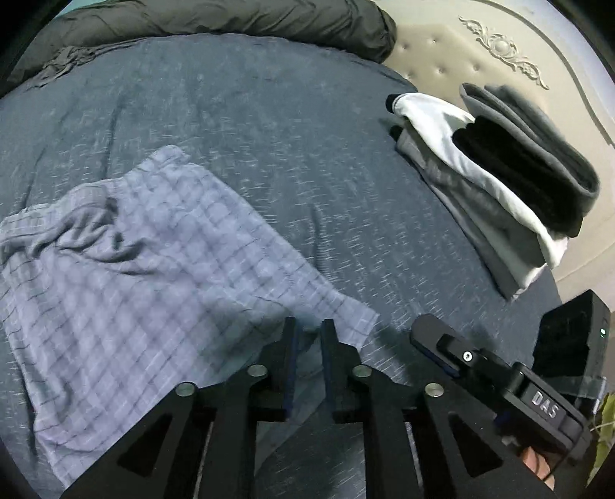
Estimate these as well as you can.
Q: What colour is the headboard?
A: The headboard is cream.
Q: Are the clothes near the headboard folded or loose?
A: They are folded and stacked in a pile.
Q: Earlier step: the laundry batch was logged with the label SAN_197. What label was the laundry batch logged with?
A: The laundry batch was logged with the label SAN_197.
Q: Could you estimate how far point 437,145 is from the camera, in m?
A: It's 0.289 meters away.
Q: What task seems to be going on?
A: Folding and stacking laundry.
